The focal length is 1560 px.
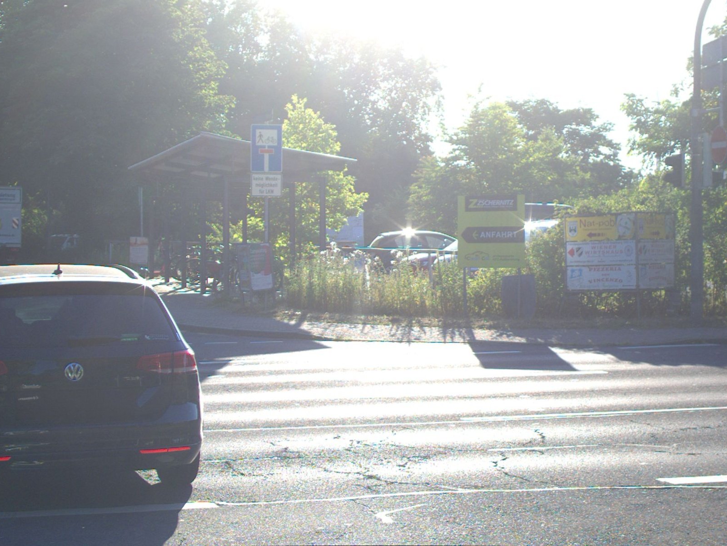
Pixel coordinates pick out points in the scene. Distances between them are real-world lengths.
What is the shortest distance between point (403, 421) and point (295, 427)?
1.02m

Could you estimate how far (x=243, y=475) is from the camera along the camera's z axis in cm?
1123

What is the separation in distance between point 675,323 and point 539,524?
1835cm

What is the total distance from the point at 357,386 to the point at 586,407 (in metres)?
3.28

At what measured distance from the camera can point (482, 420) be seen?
47.2 feet

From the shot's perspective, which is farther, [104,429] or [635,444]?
[635,444]

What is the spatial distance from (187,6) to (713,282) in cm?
4588

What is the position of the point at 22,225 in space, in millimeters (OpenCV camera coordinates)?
(-14347, -1958, 65493)

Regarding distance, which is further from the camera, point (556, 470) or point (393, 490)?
point (556, 470)

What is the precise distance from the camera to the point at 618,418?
14757 millimetres

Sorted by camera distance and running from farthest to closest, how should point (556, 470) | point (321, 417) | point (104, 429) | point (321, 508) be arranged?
point (321, 417)
point (556, 470)
point (321, 508)
point (104, 429)

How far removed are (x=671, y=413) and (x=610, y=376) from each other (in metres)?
3.82

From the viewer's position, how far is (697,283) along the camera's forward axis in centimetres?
2769

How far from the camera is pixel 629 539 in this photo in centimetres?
862

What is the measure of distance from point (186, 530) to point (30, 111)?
58485mm

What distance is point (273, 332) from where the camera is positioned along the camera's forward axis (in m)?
25.7

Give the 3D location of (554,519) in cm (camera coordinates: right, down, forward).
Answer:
(114, 147, 932)

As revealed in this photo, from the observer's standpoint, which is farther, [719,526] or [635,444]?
[635,444]

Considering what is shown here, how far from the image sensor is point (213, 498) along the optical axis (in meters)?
9.74

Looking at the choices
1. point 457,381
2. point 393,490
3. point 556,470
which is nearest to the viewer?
point 393,490

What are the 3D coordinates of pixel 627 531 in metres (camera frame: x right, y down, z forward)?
(1.50, 1.46, 8.85)

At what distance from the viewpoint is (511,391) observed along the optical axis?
1724cm

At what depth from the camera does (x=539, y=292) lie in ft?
88.1
